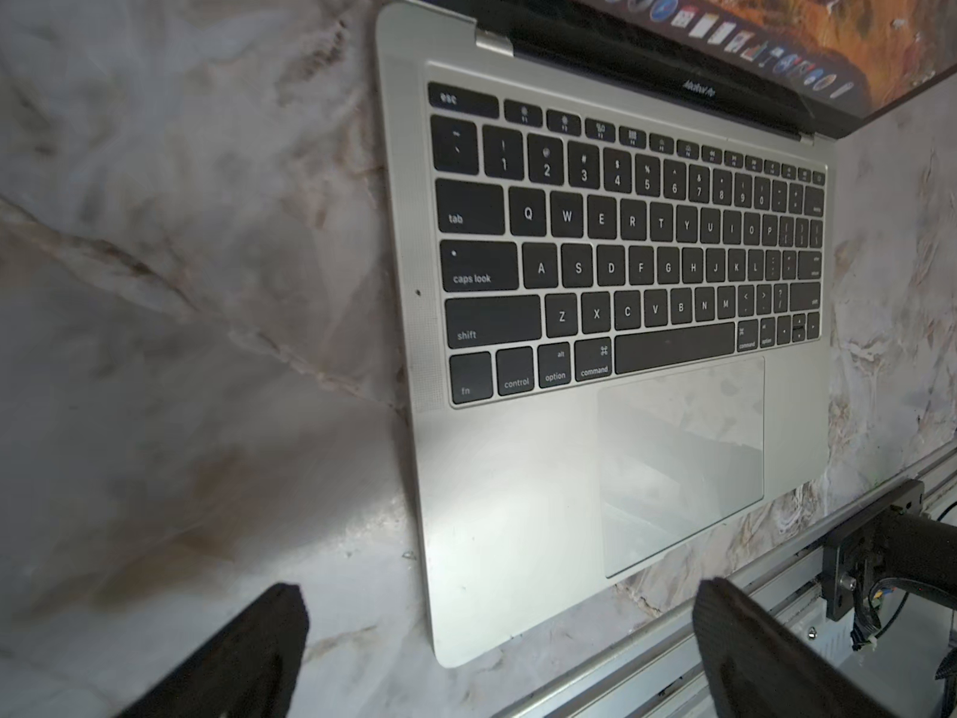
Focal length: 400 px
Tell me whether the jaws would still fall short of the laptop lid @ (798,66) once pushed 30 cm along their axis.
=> nope
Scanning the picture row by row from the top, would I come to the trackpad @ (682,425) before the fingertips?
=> yep
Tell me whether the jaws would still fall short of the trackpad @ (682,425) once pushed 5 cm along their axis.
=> yep
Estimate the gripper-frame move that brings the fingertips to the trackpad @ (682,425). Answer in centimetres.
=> right 9.6 / down 3.1 / forward 11.6
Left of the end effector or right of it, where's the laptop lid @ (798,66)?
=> right
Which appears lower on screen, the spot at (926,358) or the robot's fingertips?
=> the robot's fingertips
